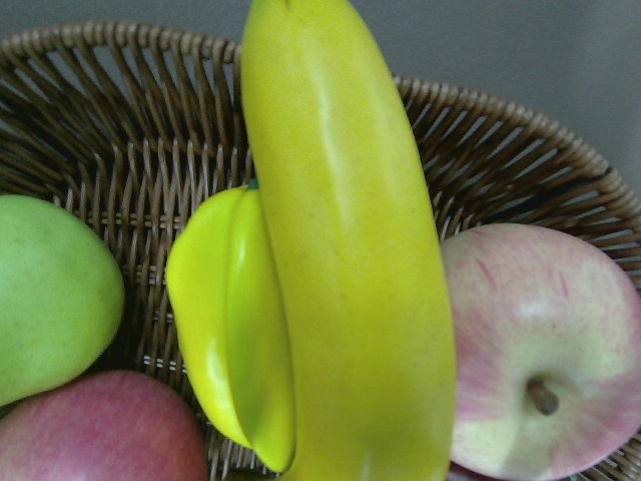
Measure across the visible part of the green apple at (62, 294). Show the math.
Physical size ≈ 5.8 cm
Edge pixels: (62, 208), (62, 384)
Size in the image = 384 − 208 = 176 px
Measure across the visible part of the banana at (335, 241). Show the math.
Physical size ≈ 4.1 cm
Edge pixels: (271, 248), (434, 231)
Size in the image = √((434 − 271)² + (248 − 231)²) = 164 px
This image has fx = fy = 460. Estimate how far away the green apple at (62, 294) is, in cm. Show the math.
Depth = focal length × physical size ÷ size in the image = 460 × 5.8 ÷ 176 = 15.2 cm
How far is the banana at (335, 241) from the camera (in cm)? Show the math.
Depth = focal length × physical size ÷ size in the image = 460 × 4.1 ÷ 164 = 11.5 cm
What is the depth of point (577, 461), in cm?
13.8
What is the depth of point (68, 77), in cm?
15.6
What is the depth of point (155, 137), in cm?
17.8
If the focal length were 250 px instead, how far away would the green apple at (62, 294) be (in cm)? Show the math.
Depth = focal length × physical size ÷ size in the image = 250 × 5.8 ÷ 176 = 8.2 cm
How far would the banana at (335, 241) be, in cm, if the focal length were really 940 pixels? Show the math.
Depth = focal length × physical size ÷ size in the image = 940 × 4.1 ÷ 164 = 23.5 cm
